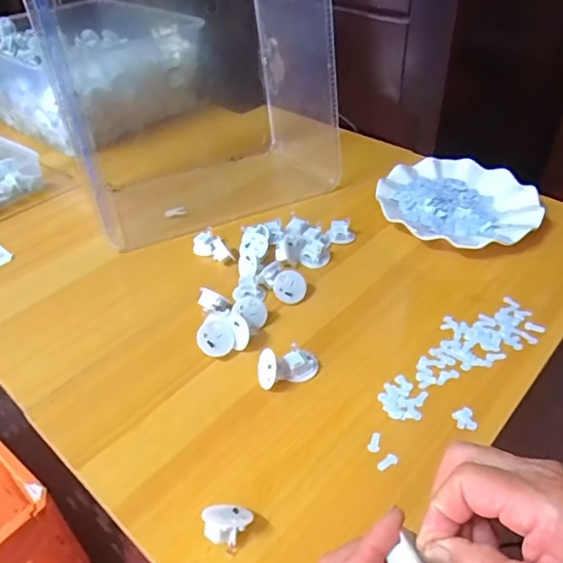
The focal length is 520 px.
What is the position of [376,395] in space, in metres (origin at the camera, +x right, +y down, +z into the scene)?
(0.078, 0.094, 0.429)

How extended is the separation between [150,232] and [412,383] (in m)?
0.360

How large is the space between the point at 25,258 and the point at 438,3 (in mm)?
595

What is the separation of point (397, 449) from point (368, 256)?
245 mm

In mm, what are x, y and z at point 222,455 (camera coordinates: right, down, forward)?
(-45, 133, 398)

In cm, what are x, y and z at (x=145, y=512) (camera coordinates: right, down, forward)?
(-9.4, 15.9, 35.9)

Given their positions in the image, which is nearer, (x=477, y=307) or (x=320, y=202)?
(x=477, y=307)

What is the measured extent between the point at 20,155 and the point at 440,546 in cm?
70.3

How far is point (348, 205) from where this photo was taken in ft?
2.128

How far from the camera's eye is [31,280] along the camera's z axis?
1.866ft

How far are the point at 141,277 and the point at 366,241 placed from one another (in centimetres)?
25.5

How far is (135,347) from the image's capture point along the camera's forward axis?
1.591 ft

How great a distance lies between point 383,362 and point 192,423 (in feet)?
0.560

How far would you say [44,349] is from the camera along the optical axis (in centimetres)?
47.9

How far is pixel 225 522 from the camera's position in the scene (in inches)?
13.09

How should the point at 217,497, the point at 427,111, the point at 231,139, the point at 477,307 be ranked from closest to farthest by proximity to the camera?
1. the point at 217,497
2. the point at 477,307
3. the point at 427,111
4. the point at 231,139

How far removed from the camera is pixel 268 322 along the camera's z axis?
0.499m

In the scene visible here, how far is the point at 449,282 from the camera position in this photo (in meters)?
0.553

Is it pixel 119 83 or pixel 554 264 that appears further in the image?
pixel 119 83

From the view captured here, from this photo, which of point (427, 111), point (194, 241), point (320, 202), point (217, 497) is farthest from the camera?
point (427, 111)

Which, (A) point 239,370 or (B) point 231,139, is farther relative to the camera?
(B) point 231,139

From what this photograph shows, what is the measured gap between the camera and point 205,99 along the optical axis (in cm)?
83.2

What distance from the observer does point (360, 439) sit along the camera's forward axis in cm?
39.8
